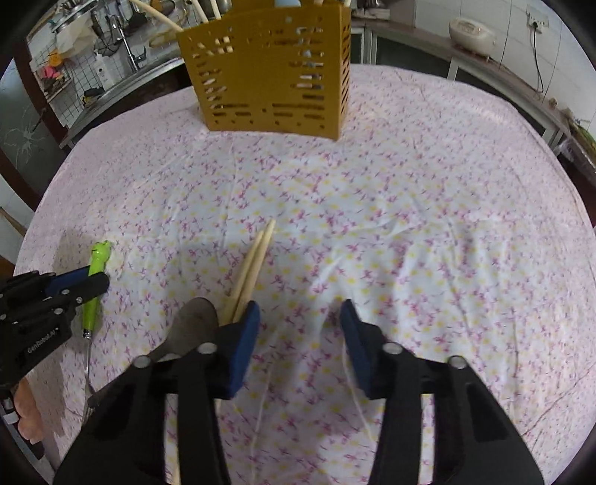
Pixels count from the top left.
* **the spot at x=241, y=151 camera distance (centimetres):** 20.0
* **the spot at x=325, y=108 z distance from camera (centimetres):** 17.5
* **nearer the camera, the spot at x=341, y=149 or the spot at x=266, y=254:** spot at x=266, y=254
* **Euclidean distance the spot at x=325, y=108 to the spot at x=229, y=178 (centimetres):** 10.4
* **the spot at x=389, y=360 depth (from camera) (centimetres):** 7.0
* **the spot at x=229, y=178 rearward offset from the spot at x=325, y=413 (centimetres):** 8.3
